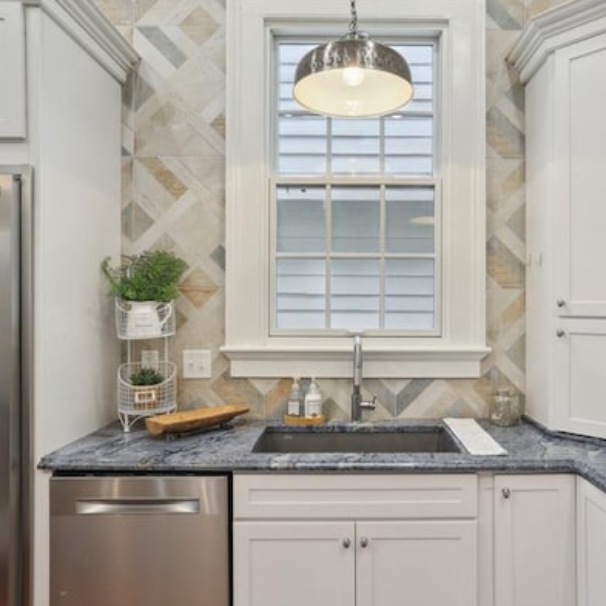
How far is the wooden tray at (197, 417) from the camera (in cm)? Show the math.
Edge pixels: (145, 426), (249, 411)
Actual size ≈ 40.4 cm
Apparent size = √((249 - 145)² + (426 - 411)²) = 105 px
Focal length ≈ 490 px
Distance = focal length × actual size / apparent size = 490 × 40.4 / 105 = 188.5 cm
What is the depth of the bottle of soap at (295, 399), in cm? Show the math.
Edge pixels: (295, 377), (293, 417)
Actual size ≈ 16.9 cm
Apparent size = √((295 - 293)² + (417 - 377)²) = 40 px
Distance = focal length × actual size / apparent size = 490 × 16.9 / 40 = 207.0 cm
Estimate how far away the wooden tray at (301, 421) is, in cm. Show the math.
Edge pixels: (283, 420), (324, 421)
Actual size ≈ 17.2 cm
Apparent size = √((324 - 283)² + (421 - 420)²) = 41 px
Distance = focal length × actual size / apparent size = 490 × 17.2 / 41 = 205.6 cm
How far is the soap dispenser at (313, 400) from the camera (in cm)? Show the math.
Edge pixels: (313, 378), (312, 418)
Actual size ≈ 16.6 cm
Apparent size = √((313 - 312)² + (418 - 378)²) = 40 px
Distance = focal length × actual size / apparent size = 490 × 16.6 / 40 = 203.4 cm
